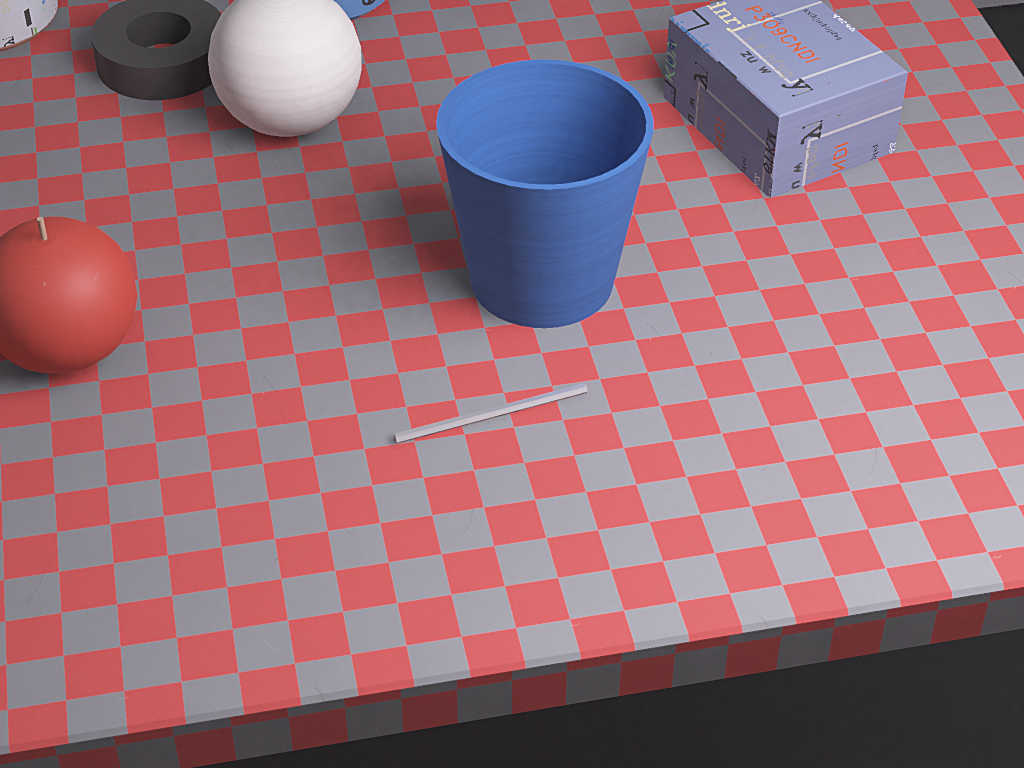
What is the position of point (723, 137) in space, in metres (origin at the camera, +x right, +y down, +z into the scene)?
(0.099, -0.116, 0.926)

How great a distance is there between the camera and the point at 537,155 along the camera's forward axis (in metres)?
0.862

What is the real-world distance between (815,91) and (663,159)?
8.1cm

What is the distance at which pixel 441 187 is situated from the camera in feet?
2.999

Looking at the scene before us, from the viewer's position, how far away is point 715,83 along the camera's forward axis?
36.03 inches

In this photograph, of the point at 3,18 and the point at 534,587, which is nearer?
the point at 534,587

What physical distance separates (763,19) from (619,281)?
16.0 cm

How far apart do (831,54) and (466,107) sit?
18.8 centimetres

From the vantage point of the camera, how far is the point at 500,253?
812 mm

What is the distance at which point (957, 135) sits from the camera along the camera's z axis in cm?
94.4

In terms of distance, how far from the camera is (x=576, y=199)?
0.782 metres

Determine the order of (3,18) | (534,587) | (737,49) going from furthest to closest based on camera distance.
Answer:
(3,18)
(737,49)
(534,587)

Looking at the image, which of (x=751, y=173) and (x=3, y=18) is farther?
(x=3, y=18)

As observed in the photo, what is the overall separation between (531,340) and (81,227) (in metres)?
0.193

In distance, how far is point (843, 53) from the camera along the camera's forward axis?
35.85 inches

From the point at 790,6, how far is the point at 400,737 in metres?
0.792

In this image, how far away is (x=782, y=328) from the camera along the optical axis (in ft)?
2.770

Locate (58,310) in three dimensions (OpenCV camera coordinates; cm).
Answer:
(-18.0, -2.9, 78.2)

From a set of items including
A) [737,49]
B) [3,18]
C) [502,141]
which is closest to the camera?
[502,141]

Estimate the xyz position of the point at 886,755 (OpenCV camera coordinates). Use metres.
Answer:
(0.292, 0.290, 1.535)

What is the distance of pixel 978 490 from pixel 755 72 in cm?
23.3

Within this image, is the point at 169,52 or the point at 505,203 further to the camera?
the point at 169,52

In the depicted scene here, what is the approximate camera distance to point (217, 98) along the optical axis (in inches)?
37.96
